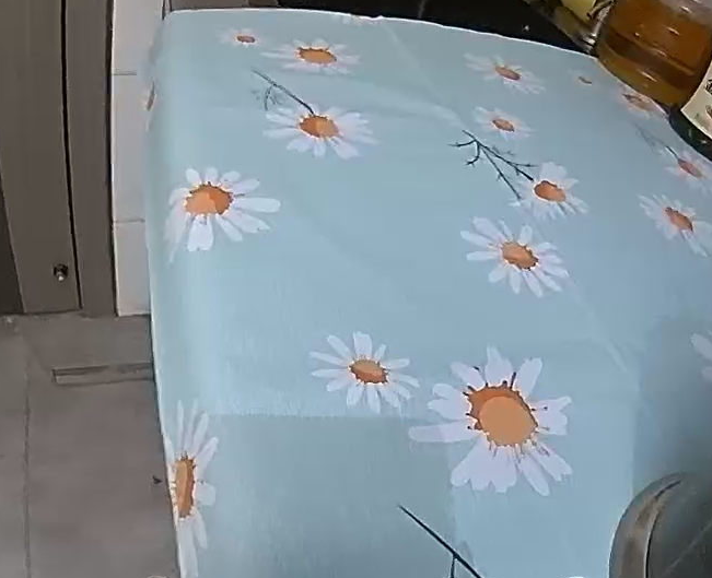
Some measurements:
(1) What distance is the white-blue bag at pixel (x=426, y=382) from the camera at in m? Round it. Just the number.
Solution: No white-blue bag visible
